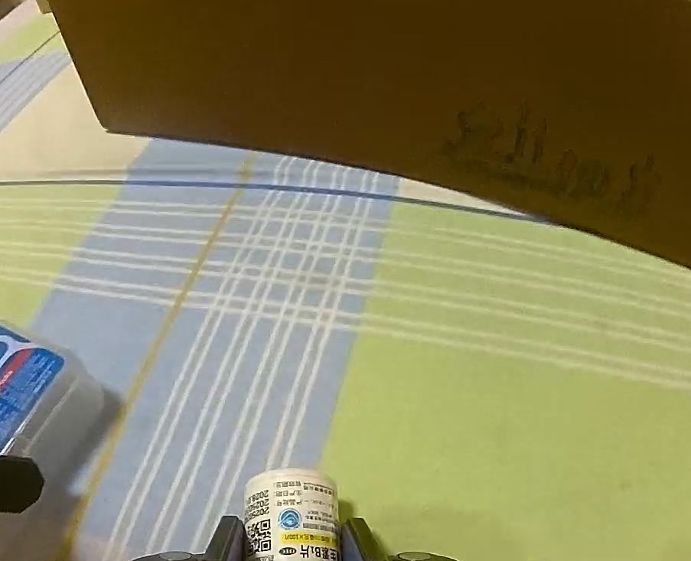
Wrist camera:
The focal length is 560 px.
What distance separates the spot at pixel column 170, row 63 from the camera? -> Roughly 266 millimetres.
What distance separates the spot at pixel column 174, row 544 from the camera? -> Roughly 162 millimetres.
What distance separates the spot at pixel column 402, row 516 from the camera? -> Roughly 165 millimetres.
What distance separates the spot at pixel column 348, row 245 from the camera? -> Roughly 244 millimetres.
